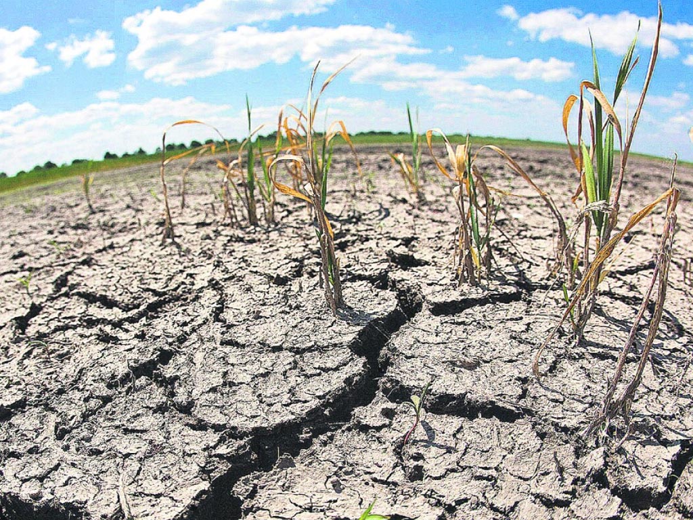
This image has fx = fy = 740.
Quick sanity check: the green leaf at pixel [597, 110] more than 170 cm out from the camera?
no
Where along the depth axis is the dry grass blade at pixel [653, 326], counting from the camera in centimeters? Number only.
70.7
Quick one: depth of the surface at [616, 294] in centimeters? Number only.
99.1
